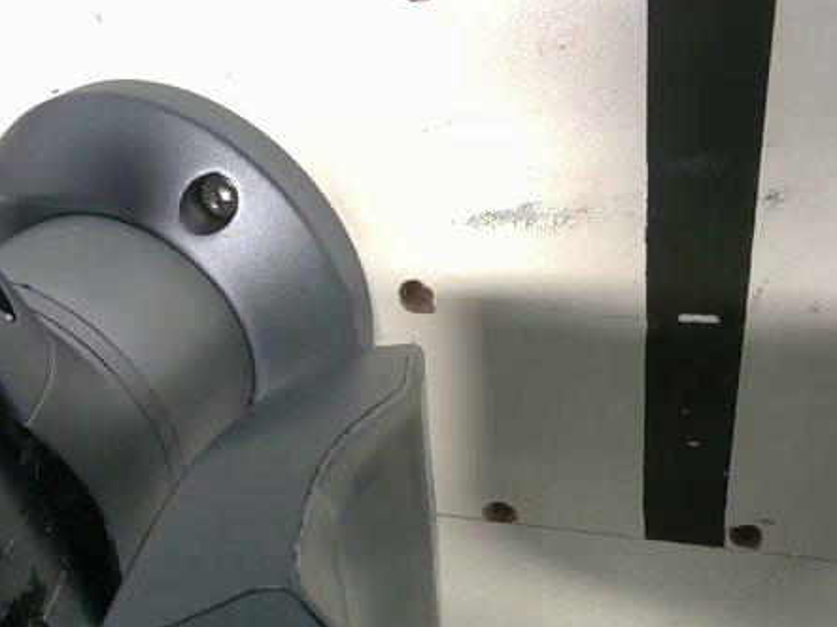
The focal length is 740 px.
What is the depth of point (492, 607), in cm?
23.7
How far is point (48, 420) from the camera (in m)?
0.117
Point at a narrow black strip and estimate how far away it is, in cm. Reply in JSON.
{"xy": [709, 12], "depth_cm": 12.1}
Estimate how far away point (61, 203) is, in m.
0.155
